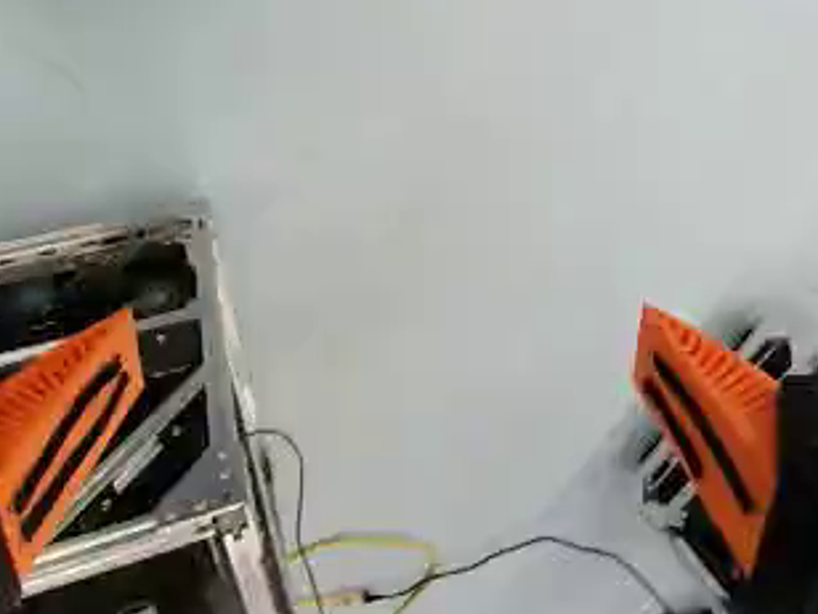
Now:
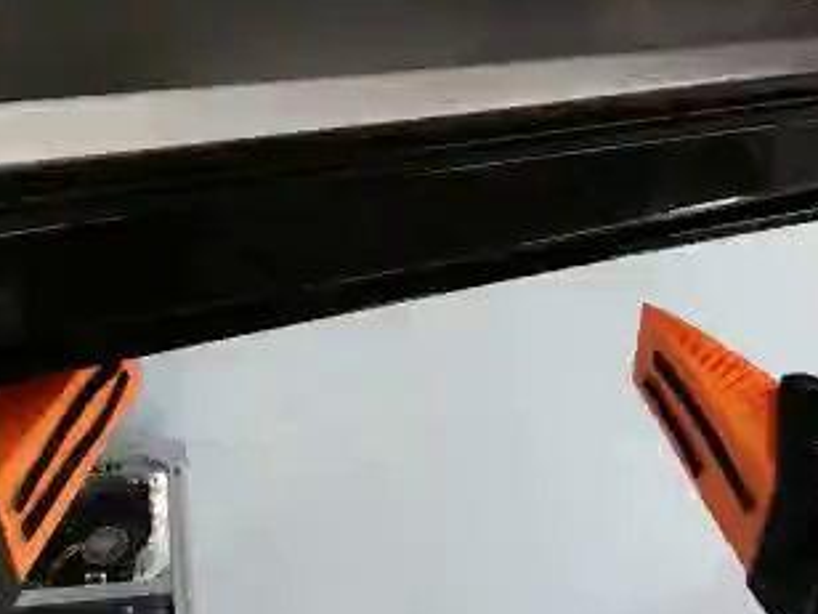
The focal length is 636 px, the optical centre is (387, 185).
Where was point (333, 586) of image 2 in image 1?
[406, 304]
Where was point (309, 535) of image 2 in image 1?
[368, 263]
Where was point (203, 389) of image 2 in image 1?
[209, 144]
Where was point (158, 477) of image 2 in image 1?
[187, 233]
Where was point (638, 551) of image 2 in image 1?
[723, 220]
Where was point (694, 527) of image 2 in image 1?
[784, 186]
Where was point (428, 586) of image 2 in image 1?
[503, 288]
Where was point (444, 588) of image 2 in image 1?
[520, 288]
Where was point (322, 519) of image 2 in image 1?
[377, 246]
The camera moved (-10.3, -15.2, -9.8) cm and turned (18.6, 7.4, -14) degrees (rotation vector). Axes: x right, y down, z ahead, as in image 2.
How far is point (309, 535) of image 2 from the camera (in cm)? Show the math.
In image 1: (368, 263)
Lens distortion: small
With the camera's turn undone = (368, 263) rotated by (-18.6, -7.4, 14) degrees = (231, 472)
Parallax in x = 231 - 309 = -78 px
Pixels from centre = 231 - 387 = -156 px
Depth = (focal length * move right - pixels from centre * move ahead) / parallax = (636 * (-10.3) - (-156) * (-9.8)) / (-78) = (-6550.8 - 1528.8) / (-78) = -8079.6 / (-78) = 103.6 cm
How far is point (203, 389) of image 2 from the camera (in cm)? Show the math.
In image 1: (209, 144)
Lens distortion: small
With the camera's turn undone = (209, 144) rotated by (-18.6, -7.4, 14) degrees = (102, 299)
Parallax in x = 102 - 203 = -101 px
Pixels from centre = 102 - 387 = -285 px
Depth = (focal length * move right - pixels from centre * move ahead) / parallax = (636 * (-10.3) - (-285) * (-9.8)) / (-101) = (-6550.8 - 2793) / (-101) = -9343.8 / (-101) = 92.5 cm
